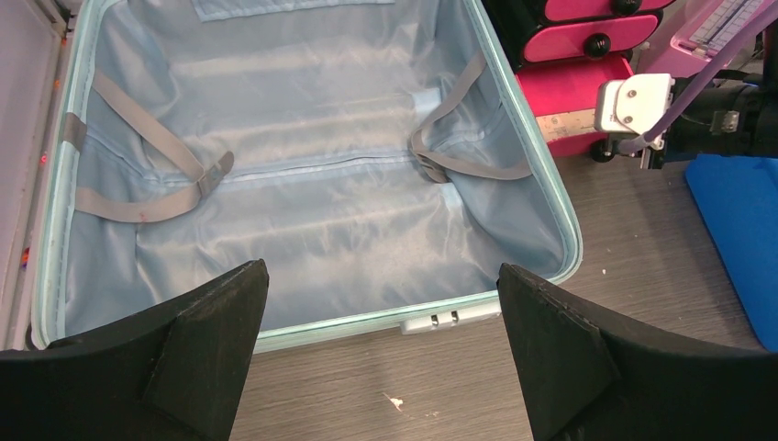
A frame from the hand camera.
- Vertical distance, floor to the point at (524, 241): 72 millimeters.
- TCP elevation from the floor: 271 millimeters.
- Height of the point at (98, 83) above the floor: 100 millimeters.
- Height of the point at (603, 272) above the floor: 0 millimeters.
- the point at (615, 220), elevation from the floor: 0 millimeters.
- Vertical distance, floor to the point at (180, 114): 21 millimeters.
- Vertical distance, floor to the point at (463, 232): 27 millimeters.
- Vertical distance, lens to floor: 414 millimeters.
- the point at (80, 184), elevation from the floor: 101 millimeters.
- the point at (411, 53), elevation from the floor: 19 millimeters.
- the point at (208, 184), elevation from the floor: 26 millimeters.
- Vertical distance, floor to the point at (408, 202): 28 millimeters.
